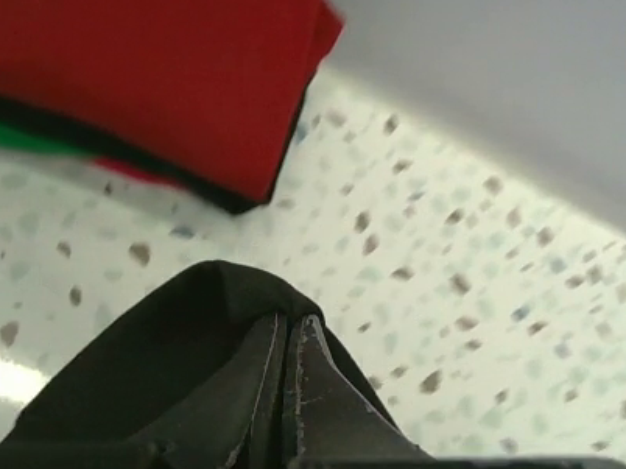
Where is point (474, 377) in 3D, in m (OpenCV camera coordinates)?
(0.146, 0.130, 0.548)

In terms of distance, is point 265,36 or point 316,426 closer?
point 316,426

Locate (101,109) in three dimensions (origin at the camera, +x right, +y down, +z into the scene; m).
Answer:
(-0.138, -0.082, 0.398)

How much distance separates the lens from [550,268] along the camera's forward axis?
0.627 m

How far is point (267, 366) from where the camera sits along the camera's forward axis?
10.7 cm

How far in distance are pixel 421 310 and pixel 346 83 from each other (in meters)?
0.242

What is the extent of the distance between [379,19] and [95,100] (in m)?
0.287

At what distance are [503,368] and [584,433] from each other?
0.336 feet

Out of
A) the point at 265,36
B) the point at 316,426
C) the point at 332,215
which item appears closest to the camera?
the point at 316,426

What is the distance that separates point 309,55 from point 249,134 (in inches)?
3.91

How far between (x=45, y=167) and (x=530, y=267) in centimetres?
46.3

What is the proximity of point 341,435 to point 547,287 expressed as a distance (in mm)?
590

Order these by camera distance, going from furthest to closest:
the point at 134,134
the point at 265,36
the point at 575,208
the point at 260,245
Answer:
the point at 575,208
the point at 260,245
the point at 265,36
the point at 134,134

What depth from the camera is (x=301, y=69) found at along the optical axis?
0.452 meters

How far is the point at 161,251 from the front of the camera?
487mm

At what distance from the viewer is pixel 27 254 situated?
45.0cm

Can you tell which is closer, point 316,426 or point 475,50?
point 316,426

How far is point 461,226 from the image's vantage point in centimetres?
60.5

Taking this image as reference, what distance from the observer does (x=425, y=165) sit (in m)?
0.616

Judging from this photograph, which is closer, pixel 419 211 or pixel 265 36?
pixel 265 36

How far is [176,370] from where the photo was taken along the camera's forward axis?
219mm

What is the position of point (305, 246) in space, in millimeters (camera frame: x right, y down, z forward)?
(-6, 11, 535)

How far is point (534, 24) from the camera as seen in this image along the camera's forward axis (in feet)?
1.704
